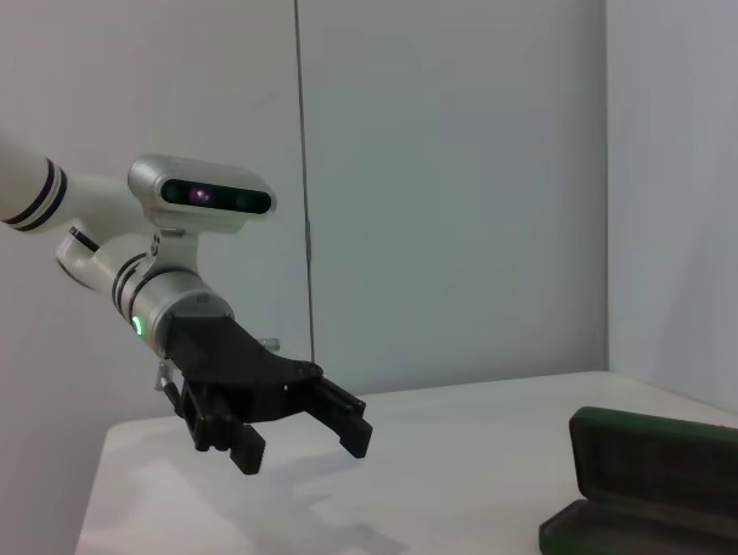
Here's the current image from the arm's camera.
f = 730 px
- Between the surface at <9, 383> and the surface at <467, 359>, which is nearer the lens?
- The surface at <9, 383>.
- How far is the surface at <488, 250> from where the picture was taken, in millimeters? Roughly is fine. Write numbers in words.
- Eight hundred eighty-eight millimetres.
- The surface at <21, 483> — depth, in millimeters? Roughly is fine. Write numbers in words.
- Seven hundred sixty-four millimetres.
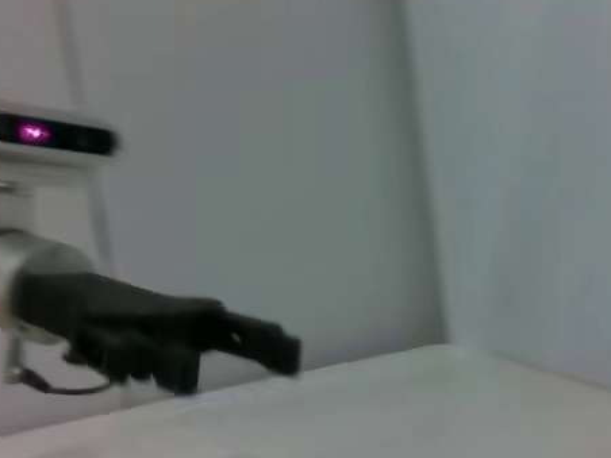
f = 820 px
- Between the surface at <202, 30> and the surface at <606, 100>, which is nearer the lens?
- The surface at <606, 100>.
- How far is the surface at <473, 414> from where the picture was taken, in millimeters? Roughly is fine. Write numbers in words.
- Seven hundred fifteen millimetres.
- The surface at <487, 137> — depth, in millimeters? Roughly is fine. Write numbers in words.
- Eight hundred thirty millimetres.
